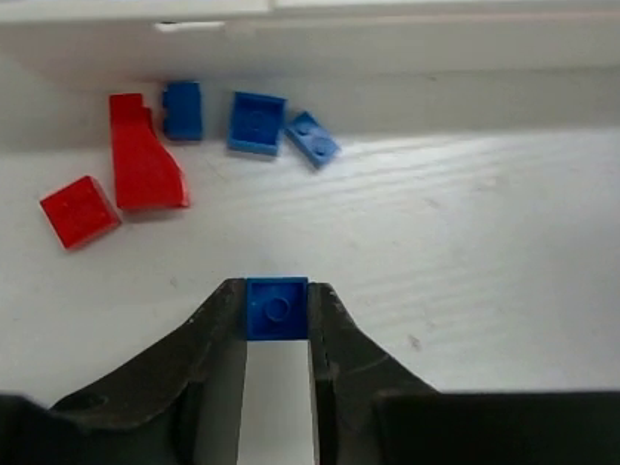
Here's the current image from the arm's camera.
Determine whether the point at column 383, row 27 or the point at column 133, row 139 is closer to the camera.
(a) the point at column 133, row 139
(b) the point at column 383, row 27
(b)
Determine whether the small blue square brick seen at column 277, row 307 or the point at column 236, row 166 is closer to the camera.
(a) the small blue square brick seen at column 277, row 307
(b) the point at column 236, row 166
(a)
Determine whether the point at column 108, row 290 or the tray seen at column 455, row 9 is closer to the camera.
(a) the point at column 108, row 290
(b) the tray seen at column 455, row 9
(b)
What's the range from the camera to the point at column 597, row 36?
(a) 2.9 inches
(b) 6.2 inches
(b)
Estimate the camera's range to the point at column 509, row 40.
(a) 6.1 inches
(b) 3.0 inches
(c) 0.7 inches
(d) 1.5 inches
(a)
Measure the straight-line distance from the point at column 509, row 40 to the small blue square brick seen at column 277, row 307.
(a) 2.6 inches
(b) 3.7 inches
(b)
